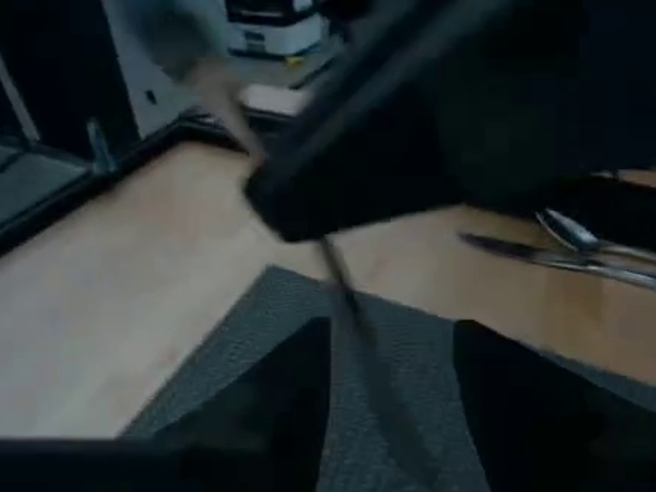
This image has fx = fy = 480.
What's the camera-distance offset of the spot at (2, 111) beyond the spot at (106, 287)? Reply in plain English.
The depth of the spot at (2, 111) minus the depth of the spot at (106, 287) comes out to 1862 mm.

Estimate the distance between the camera and the spot at (549, 280). Reply in plain English.
The spot at (549, 280) has a depth from the camera of 374 mm.

Estimate how far the spot at (621, 150) lies from the spot at (2, 111) in the physical scene. Reply in plain English.
The real-world distance between the spot at (2, 111) and the spot at (621, 150) is approximately 2725 mm.

What's the distance to the spot at (621, 150) from the camera position? Reply in plain English.
The photo places the spot at (621, 150) at a depth of 91 mm.

Need depth of the spot at (593, 159) from the camera. Reply in plain English.
The depth of the spot at (593, 159) is 91 mm.

How far into the scene is the spot at (201, 341), counting from the camera? Reply in plain English.
The depth of the spot at (201, 341) is 339 mm.

The spot at (583, 307): less than 270 mm from camera?
Nope.

Please compute the straight-line distance between the spot at (583, 307) and the spot at (593, 159). Reply in plain English.
Between the spot at (583, 307) and the spot at (593, 159), the distance is 300 mm.

